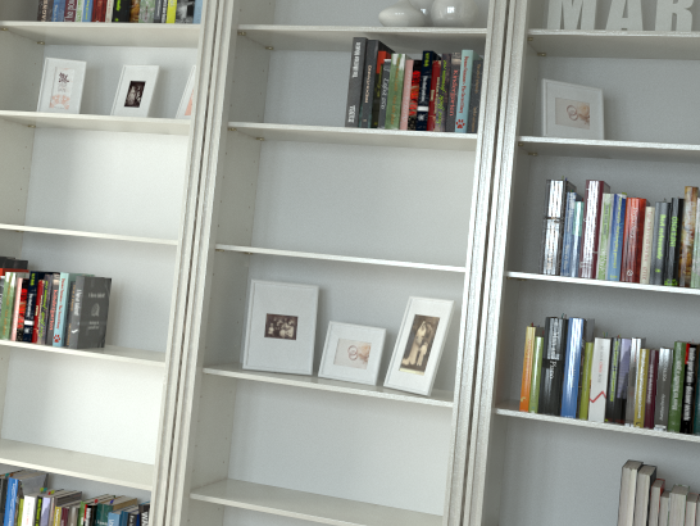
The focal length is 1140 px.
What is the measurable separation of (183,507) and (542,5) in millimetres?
2011

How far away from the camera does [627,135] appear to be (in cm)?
364

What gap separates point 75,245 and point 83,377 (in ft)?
1.64

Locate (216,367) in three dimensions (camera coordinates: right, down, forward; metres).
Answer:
(-0.45, 0.35, 3.79)

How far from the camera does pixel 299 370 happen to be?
3.81 meters

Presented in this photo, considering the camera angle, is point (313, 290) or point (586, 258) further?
point (313, 290)

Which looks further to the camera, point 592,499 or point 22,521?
point 22,521

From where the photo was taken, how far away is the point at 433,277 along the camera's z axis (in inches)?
151

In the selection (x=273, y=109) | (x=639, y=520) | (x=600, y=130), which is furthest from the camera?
(x=273, y=109)

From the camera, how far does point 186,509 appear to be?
12.2 feet

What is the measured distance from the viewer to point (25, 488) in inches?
162

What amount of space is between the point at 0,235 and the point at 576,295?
2.13 metres

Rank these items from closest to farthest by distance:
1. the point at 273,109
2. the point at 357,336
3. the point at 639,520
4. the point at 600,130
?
the point at 639,520 < the point at 600,130 < the point at 357,336 < the point at 273,109

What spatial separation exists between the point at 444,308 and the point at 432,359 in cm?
17

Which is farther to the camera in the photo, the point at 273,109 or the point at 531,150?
the point at 273,109

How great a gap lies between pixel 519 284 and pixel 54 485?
1.92 m

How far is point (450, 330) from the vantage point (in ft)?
12.5

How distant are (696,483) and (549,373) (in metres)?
0.60

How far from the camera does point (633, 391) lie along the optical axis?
131 inches

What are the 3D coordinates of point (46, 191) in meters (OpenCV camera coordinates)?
(-1.17, -0.28, 4.36)

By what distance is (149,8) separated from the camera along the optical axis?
4004mm

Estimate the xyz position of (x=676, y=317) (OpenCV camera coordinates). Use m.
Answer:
(1.01, 0.17, 3.57)

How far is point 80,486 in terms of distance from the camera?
4.26m
